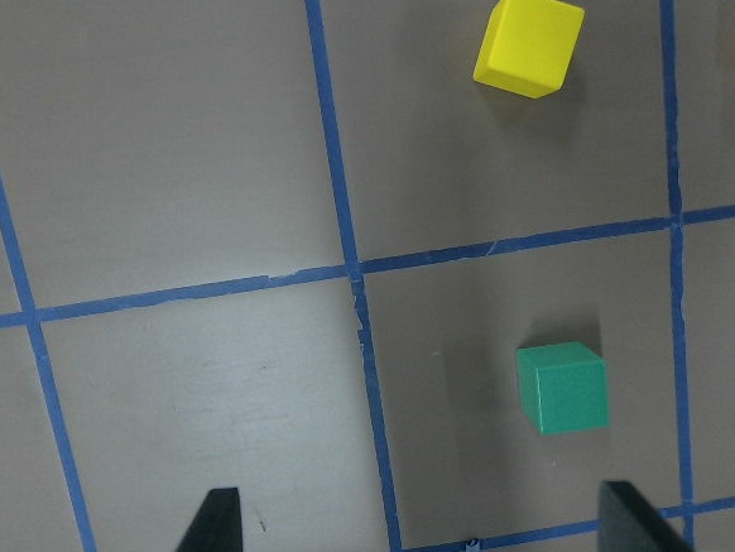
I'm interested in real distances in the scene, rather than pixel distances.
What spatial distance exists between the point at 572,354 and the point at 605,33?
0.229m

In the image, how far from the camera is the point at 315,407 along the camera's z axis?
452mm

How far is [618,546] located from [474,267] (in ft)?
1.030

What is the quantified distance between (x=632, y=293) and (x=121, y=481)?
1.385 feet

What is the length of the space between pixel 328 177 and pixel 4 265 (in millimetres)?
245

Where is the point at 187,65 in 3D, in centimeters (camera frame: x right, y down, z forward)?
(-12.4, -14.6, 40.7)

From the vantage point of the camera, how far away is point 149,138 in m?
0.414

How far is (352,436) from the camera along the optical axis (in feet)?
1.500

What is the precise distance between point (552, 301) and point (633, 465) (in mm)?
156

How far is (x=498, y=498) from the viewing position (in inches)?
18.51

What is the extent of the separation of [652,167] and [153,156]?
0.362 m

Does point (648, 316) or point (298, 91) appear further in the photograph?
point (648, 316)

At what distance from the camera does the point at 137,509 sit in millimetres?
461

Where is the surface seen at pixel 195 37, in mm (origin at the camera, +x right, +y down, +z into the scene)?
(-118, -164, 404)

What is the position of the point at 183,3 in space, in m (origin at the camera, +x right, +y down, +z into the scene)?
(-0.125, -0.186, 0.400)

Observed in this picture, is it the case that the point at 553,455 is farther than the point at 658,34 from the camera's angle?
Yes

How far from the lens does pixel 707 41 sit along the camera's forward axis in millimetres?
416

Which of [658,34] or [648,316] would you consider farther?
[648,316]

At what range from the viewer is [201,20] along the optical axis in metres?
0.402

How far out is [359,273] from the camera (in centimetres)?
43.6

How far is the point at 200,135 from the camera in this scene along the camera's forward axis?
415 millimetres
